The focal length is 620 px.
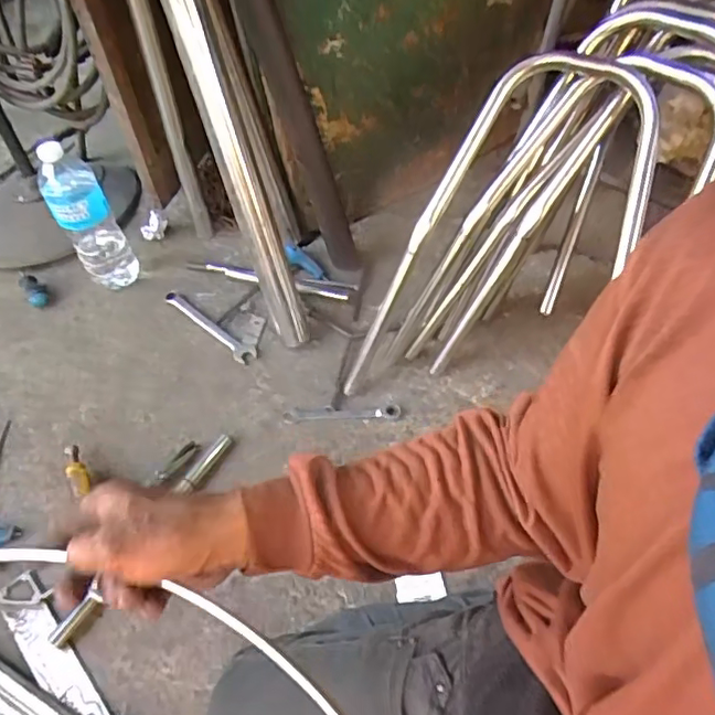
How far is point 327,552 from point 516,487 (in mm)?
126

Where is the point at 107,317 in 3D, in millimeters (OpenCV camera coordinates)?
(-404, -65, 1008)

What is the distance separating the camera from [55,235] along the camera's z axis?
1067mm

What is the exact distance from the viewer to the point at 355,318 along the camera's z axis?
102.2cm

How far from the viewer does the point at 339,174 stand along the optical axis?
107.2cm

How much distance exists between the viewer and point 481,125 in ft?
2.473

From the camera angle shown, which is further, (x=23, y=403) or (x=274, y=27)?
(x=23, y=403)

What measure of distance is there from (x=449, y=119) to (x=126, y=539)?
1.013 metres

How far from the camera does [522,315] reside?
39.35 inches

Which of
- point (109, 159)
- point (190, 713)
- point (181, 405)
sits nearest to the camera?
point (190, 713)

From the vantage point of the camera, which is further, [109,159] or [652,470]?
[109,159]

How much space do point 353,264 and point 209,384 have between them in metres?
0.370

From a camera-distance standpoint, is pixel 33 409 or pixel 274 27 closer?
pixel 274 27

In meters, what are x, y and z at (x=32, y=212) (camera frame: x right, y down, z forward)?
(-0.575, -0.257, 1.103)

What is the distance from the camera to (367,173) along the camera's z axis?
1111 mm

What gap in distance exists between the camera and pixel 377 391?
920 mm

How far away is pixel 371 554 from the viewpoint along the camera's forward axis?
1.296 feet

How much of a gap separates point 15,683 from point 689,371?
75.3 cm

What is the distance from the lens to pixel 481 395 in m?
0.902

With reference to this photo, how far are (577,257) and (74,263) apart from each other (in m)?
0.843

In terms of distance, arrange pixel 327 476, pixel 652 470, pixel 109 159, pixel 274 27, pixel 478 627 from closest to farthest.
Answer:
pixel 652 470
pixel 327 476
pixel 478 627
pixel 274 27
pixel 109 159

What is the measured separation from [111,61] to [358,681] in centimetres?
83.4

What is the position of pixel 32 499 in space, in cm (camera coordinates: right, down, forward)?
(-43.0, 18.8, 82.5)
